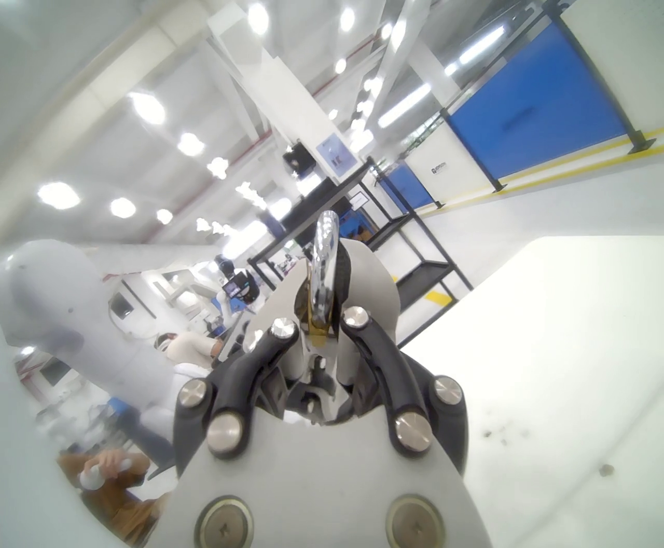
Q: How far does the camera sit from the desk near column 544, row 338? Answer in a sentence.
A: The desk near column 544, row 338 is at a depth of 37 cm.
Q: Roughly how far is pixel column 355, row 225 from the desk near column 544, row 338 in the actual scene? Answer in a sentence.
A: Pixel column 355, row 225 and the desk near column 544, row 338 are 477 cm apart.
Q: distance camera pixel column 355, row 225
Answer in a sentence.
A: Pixel column 355, row 225 lies at roughly 506 cm from the camera.
Q: What's the distance from my viewpoint to pixel column 365, row 143? Answer in a sentence.
A: The camera sees pixel column 365, row 143 at a depth of 609 cm.
Q: Which is more close to camera, pixel column 460, row 151 or pixel column 572, row 284? Answer in a sentence.
A: Of the two, pixel column 460, row 151 and pixel column 572, row 284, the one nearest the camera is pixel column 572, row 284.
Q: camera to pixel column 425, row 192 distance pls
Answer in a sentence.
A: The estimated depth of pixel column 425, row 192 from the camera is 414 cm.
Q: Estimate the distance from the camera to pixel column 206, row 271. Answer in a sentence.
A: Pixel column 206, row 271 has a depth from the camera of 588 cm.
